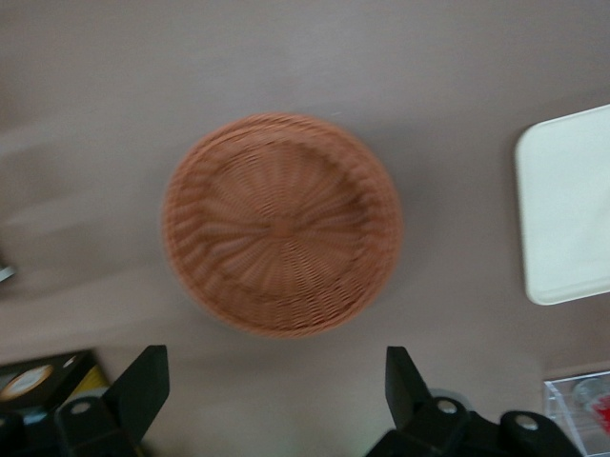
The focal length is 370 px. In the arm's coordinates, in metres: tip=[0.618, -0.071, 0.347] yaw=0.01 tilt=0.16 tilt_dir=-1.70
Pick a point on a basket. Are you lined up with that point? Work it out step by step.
Basket: at (282, 223)
Where the gripper would land: (301, 193)
Gap right in the image ≈ -0.026 m
Gap up in the image ≈ -0.041 m
Image right, in the arm's axes = (cos(yaw), sin(yaw)) = (cos(0.01), sin(0.01)) = (1.000, 0.010)
Image up, in the arm's axes = (-sin(yaw), cos(yaw)) = (-0.010, 1.000)
Move = gap right × image right + gap up × image up = -0.026 × (1.000, 0.010) + (-0.041) × (-0.010, 1.000) = (-0.026, -0.041) m
Target = tip + move = (0.618, -0.071) + (-0.026, -0.041) = (0.592, -0.112) m
Distance to move = √((-0.026)² + (-0.041)²) = 0.049 m
Lined up (within 0.02 m)? 0.049 ≥ 0.02, so no
